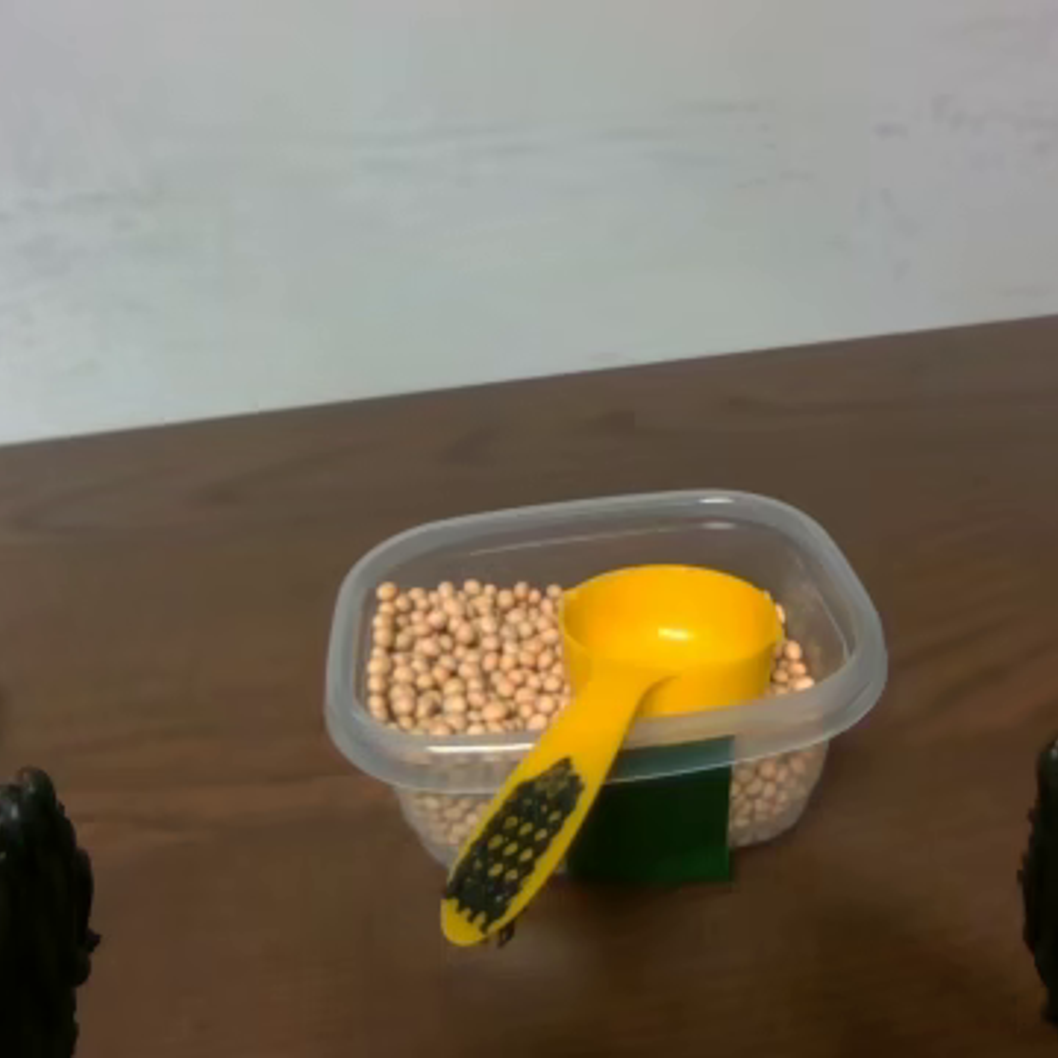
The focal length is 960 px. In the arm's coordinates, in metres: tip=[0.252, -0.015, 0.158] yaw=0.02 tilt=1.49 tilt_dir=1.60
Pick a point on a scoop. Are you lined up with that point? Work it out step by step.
Scoop: at (668, 627)
Spot straight below the gripper: below the image
Offset right in the image ≈ 0.033 m
Offset up in the image ≈ 0.179 m
Image right, in the arm's axes = (cos(yaw), sin(yaw)) = (cos(0.02), sin(0.02)) = (1.000, 0.020)
Image up, in the arm's axes = (-sin(yaw), cos(yaw)) = (-0.020, 1.000)
Move = offset right × image right + offset up × image up = 0.033 × (1.000, 0.020) + 0.179 × (-0.020, 1.000) = (0.029, 0.180) m
Goal = tip + move = (0.252, -0.015) + (0.029, 0.180) = (0.281, 0.165) m
Length of the move = √(0.029² + 0.180²) = 0.182 m
Lined up (within 0.02 m)? 0.182 ≥ 0.02, so no
